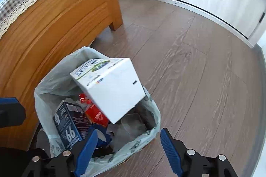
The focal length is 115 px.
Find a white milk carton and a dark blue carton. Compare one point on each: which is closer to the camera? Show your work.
White milk carton: at (111, 92), depth ~ 15.0 cm
Dark blue carton: at (68, 122), depth ~ 21.0 cm
Depths: 15.0 < 21.0
Closer: white milk carton
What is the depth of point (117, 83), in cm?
15.0
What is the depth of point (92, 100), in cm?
14.5
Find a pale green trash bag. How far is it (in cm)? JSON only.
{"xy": [44, 88], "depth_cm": 24.5}
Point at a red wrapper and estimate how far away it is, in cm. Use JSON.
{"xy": [96, 116], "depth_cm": 24.3}
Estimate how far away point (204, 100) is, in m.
0.360
